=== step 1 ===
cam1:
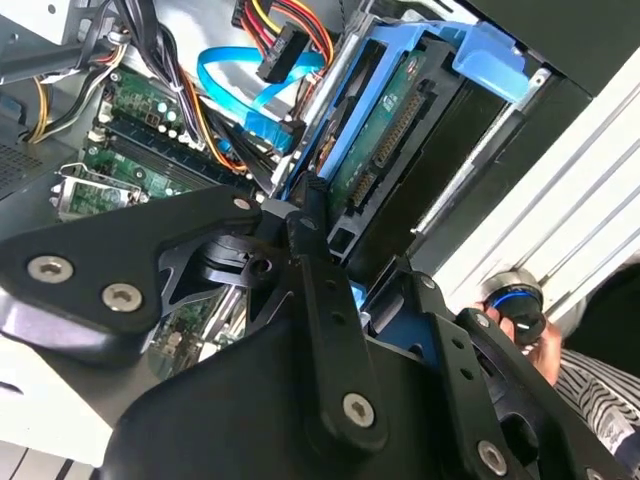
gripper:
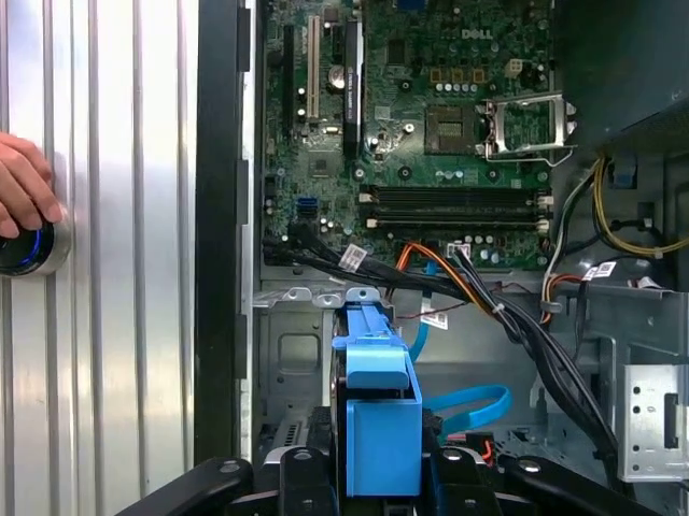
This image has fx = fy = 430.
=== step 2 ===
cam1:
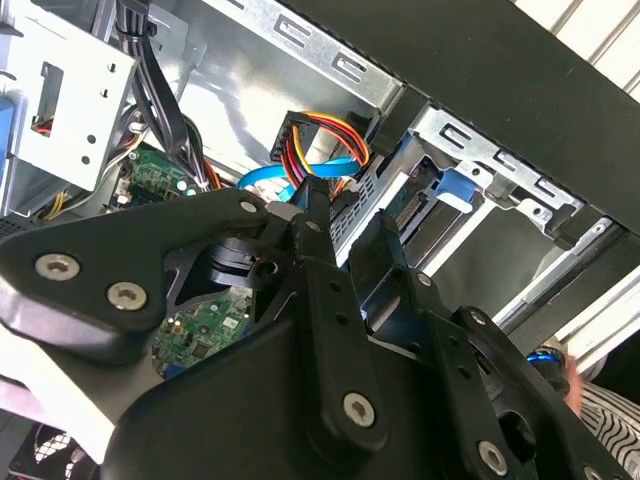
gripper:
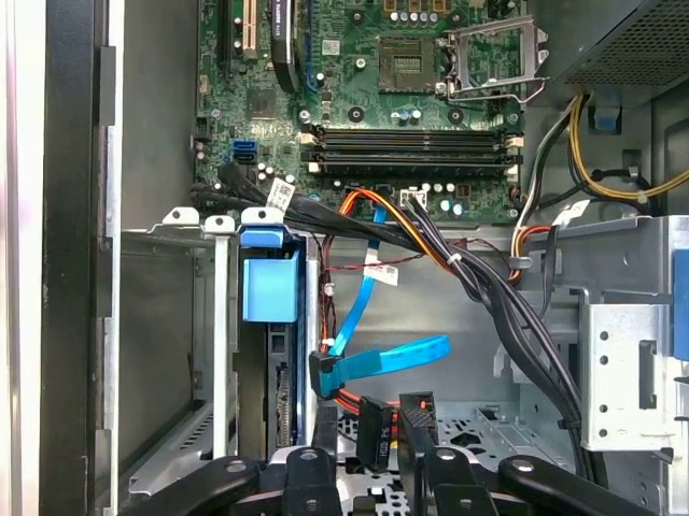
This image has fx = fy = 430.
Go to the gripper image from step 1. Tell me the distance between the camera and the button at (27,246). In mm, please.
~345 mm.
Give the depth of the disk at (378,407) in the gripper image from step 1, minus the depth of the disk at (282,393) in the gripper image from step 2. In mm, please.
-67 mm.
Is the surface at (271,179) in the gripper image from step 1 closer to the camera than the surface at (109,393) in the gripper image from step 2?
No.
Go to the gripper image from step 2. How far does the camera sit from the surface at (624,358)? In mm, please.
~174 mm.
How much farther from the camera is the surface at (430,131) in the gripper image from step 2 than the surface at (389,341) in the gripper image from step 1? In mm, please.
182 mm.
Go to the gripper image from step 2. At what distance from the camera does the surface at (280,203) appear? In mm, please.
~251 mm.
